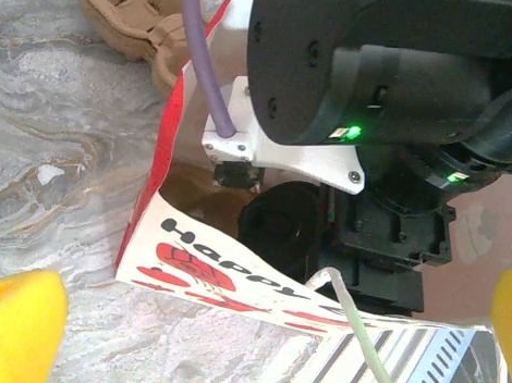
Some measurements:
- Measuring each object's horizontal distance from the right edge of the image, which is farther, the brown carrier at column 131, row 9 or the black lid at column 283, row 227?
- The brown carrier.
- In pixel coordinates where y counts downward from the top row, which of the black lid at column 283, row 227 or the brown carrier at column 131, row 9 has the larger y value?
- The black lid.
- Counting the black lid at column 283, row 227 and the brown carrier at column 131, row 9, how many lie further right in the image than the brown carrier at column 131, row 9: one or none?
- One.
